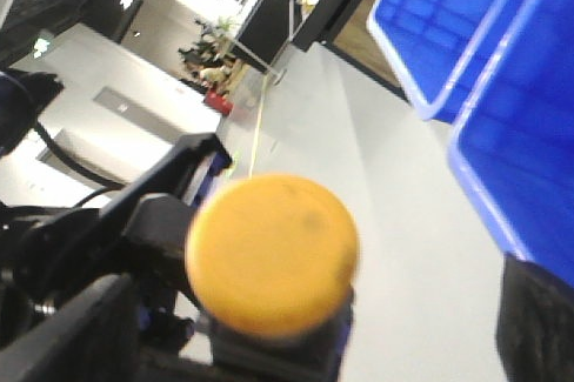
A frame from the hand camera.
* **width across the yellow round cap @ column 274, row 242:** 3.6 centimeters.
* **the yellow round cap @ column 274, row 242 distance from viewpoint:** 12.4 centimeters.
